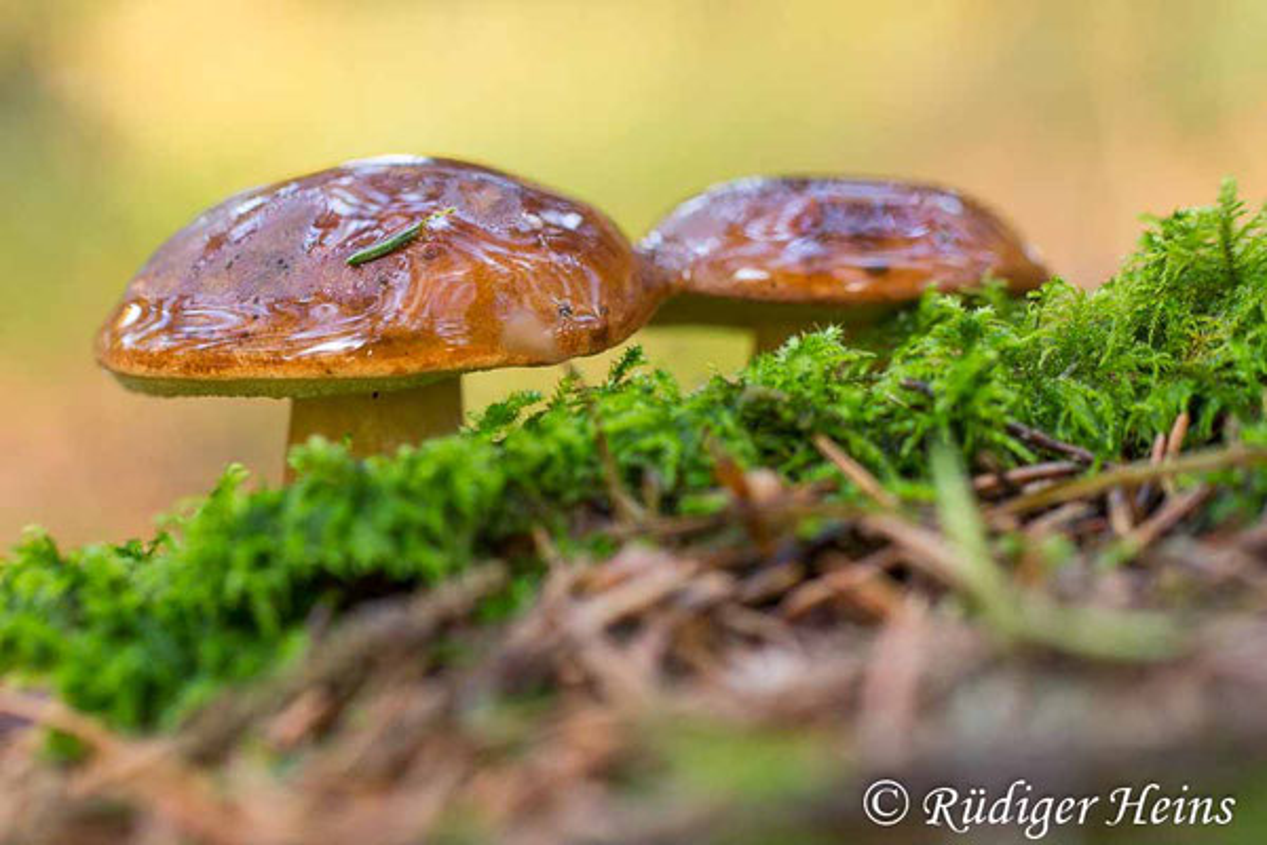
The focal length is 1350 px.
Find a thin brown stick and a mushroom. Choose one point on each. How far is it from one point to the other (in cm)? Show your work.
Thin brown stick: pixel (1025, 476), depth ≈ 15.4 cm
Mushroom: pixel (372, 296), depth ≈ 19.1 cm
Gap across the image ≈ 8.5 cm
Depth gap = 19.1 − 15.4 = 3.7 cm
Distance = √(gap across the image² + depth gap²) = √(8.5² + 3.7²) = 9.3 cm
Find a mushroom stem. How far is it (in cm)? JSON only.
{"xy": [379, 417], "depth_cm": 21.9}
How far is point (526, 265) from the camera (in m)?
0.199
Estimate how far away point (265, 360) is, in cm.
19.0
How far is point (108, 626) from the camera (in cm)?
14.0
